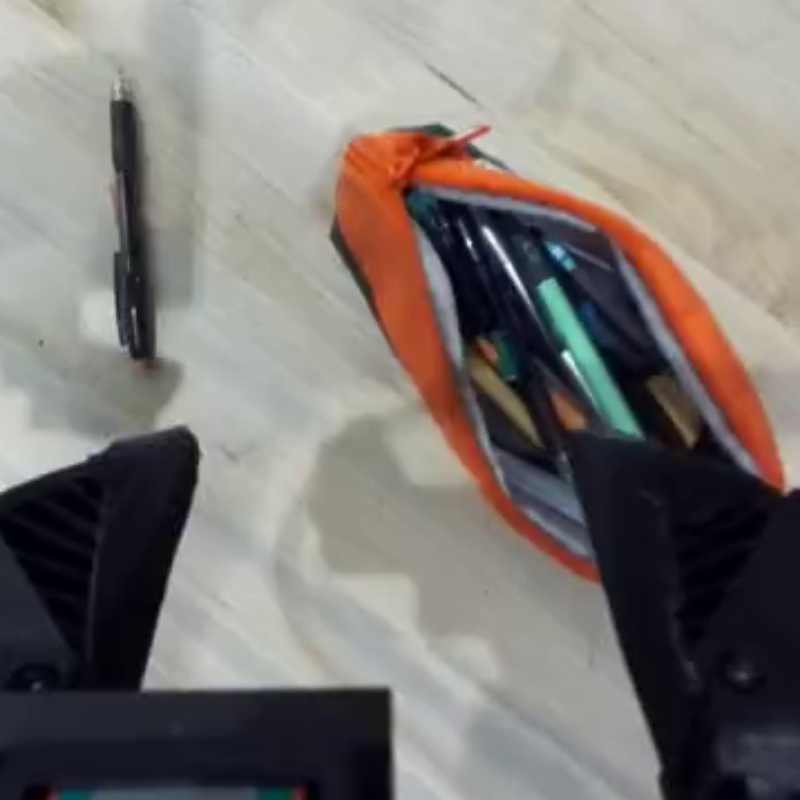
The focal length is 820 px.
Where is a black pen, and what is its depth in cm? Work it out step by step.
Position in the image: (130, 224)
Endpoints: (119, 72), (138, 358)
Size in the image = sqrt((138 - 119)^2 + (358 - 72)^2) = 287 px
Actual size ≈ 14.3 cm
Distance from the camera = focal length * actual size / size in the image = 820 * 14.3 / 287 = 40.9 cm
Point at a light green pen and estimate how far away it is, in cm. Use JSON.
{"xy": [575, 347], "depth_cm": 34.7}
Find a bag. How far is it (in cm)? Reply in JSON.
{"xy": [414, 202], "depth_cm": 30.8}
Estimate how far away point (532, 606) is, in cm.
39.4
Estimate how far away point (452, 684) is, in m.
0.400
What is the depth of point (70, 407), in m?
0.416
